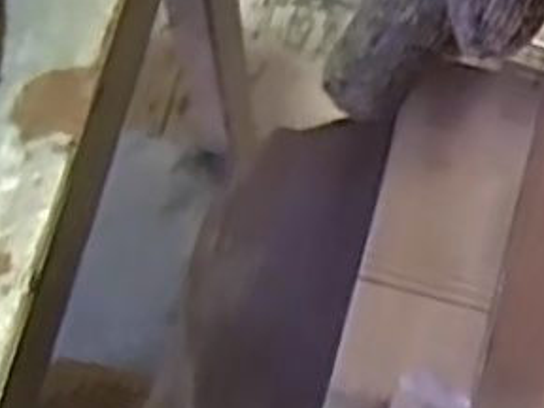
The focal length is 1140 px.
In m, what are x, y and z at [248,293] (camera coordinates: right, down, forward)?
(-0.006, 0.022, 0.280)

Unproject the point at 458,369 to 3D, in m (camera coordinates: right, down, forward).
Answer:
(0.041, 0.036, 0.248)

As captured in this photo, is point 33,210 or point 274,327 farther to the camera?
point 33,210

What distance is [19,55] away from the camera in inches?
14.40

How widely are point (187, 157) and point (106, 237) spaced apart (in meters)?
0.081

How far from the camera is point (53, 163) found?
353 mm

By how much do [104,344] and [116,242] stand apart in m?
0.072

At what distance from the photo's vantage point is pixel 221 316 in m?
0.286

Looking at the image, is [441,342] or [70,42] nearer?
[441,342]

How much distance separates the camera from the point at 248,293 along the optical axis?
28.0 cm

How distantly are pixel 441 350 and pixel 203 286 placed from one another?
72mm

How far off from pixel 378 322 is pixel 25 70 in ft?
0.548

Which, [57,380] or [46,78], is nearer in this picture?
[46,78]

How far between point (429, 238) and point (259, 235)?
45 millimetres

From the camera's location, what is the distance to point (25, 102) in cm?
35.9

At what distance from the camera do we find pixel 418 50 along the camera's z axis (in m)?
0.250

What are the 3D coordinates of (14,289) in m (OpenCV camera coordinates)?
(-0.077, 0.026, 0.340)

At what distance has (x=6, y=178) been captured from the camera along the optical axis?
0.353 metres

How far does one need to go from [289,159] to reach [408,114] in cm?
4.2

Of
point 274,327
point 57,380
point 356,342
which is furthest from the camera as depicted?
point 57,380

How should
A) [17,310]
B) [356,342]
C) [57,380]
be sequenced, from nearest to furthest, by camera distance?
[356,342] < [17,310] < [57,380]

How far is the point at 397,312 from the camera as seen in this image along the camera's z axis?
25.1 cm

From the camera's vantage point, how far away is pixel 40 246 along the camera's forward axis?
0.346m
